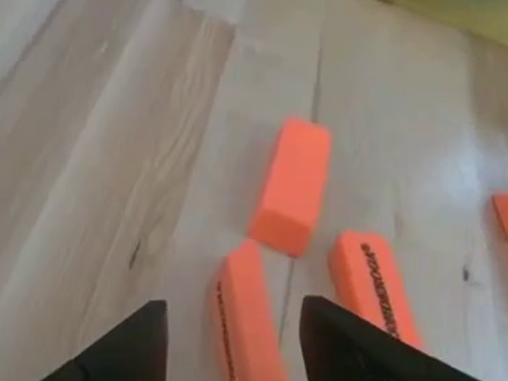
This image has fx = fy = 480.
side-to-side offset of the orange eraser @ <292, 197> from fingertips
2.5 cm to the right.

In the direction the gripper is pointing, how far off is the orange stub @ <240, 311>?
It's 2.7 cm.

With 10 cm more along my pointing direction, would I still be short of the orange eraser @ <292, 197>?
no

